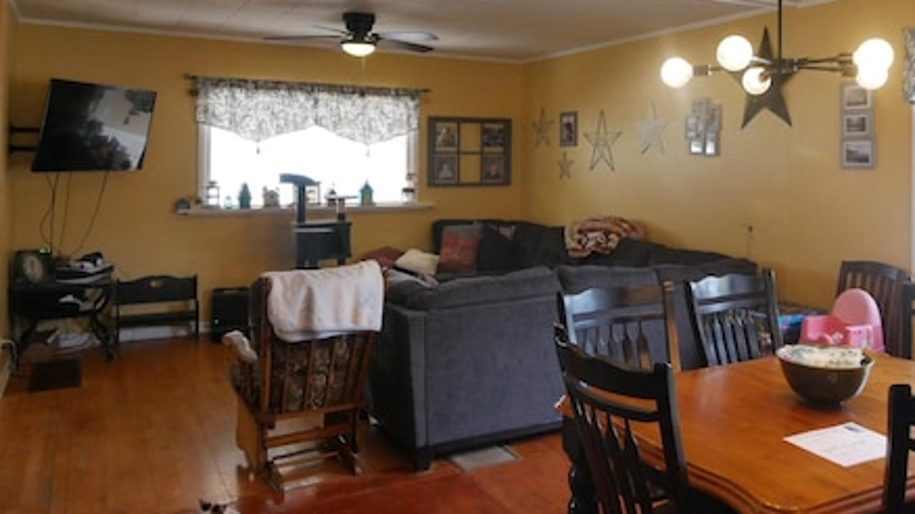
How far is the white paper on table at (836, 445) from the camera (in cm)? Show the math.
Edges: (784, 438), (886, 453)
Physical size ~ 26.1 cm
Apparent size = sqrt((886 - 784)**2 + (453 - 438)**2) = 103 px
Focal length ~ 780 px
Distance from the camera = focal length * physical size / apparent size = 780 * 26.1 / 103 = 197.7 cm
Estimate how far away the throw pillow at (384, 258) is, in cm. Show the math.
Edges: (362, 254), (395, 267)
Physical size ~ 31.2 cm
Apparent size = sqrt((395 - 362)**2 + (267 - 254)**2) = 35 px
Distance from the camera = focal length * physical size / apparent size = 780 * 31.2 / 35 = 695.3 cm
